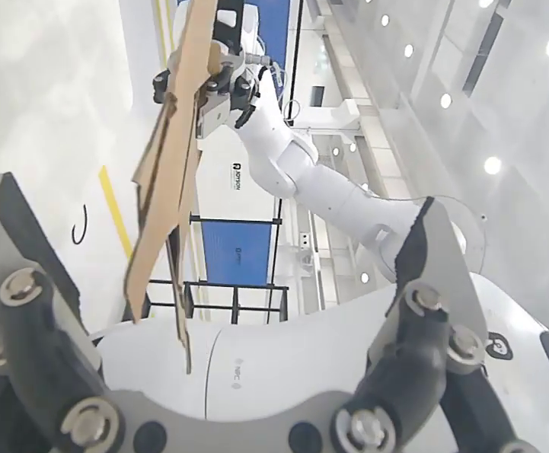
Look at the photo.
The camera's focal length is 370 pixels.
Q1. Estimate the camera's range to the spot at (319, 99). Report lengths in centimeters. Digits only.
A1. 650.4

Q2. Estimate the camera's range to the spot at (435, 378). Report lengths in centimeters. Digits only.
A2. 7.1

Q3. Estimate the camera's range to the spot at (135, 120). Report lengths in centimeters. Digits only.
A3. 237.3

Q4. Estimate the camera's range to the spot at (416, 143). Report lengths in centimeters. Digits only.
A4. 557.0

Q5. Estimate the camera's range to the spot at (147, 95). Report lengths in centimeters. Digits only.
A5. 261.6

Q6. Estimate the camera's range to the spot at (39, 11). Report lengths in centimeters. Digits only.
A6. 34.0

